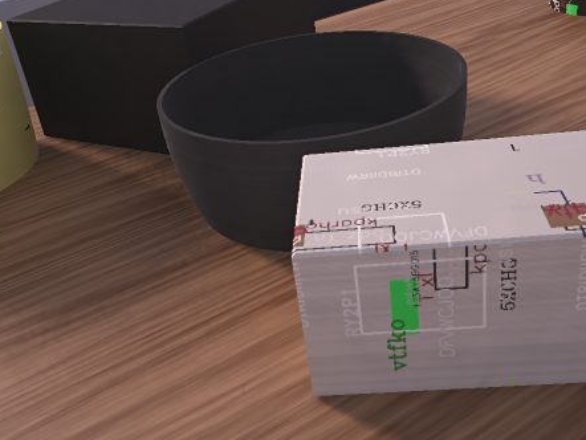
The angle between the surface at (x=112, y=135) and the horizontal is 90°.
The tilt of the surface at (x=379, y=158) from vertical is 90°.
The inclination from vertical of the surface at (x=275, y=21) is 0°.
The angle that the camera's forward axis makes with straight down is 59°.
